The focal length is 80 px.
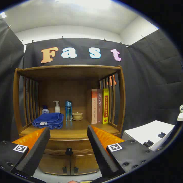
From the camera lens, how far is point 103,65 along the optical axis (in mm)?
1305

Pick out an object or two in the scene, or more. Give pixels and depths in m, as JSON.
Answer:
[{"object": "tabletop", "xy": [71, 131], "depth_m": 0.427}, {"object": "closed drawer", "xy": [68, 146], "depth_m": 0.328}]

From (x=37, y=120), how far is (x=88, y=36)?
1828 millimetres

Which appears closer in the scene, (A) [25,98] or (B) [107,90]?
(A) [25,98]

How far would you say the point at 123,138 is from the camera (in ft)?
2.113

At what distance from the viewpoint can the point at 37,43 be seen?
101.6 cm

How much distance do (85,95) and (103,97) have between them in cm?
22.6

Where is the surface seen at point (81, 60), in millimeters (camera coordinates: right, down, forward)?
(-135, -557, 1213)

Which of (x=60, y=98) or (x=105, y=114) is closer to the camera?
(x=105, y=114)

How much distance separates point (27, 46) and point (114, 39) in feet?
6.221

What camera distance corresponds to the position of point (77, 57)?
1203mm

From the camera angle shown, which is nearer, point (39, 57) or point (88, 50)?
point (39, 57)

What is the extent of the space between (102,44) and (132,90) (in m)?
1.119

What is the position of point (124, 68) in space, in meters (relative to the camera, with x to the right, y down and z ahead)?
(0.629, -0.474, 1.402)

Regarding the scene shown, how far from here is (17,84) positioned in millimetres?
308

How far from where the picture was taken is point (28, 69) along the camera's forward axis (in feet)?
1.089

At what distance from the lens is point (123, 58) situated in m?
1.455

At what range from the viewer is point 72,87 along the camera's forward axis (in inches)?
29.05
